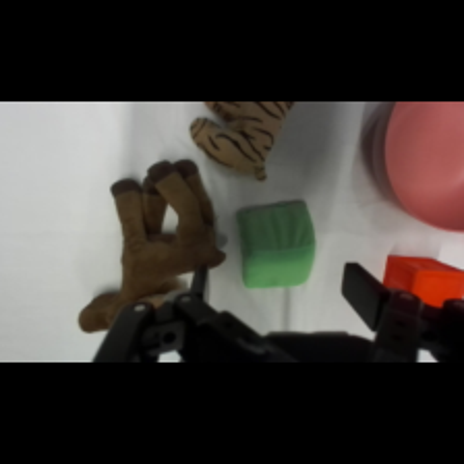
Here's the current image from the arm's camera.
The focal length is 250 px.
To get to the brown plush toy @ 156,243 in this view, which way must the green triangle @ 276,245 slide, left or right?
left
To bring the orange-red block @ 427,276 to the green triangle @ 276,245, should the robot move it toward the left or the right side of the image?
left
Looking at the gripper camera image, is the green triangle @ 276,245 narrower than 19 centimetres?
Yep.
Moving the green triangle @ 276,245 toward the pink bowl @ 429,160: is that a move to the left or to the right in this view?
right
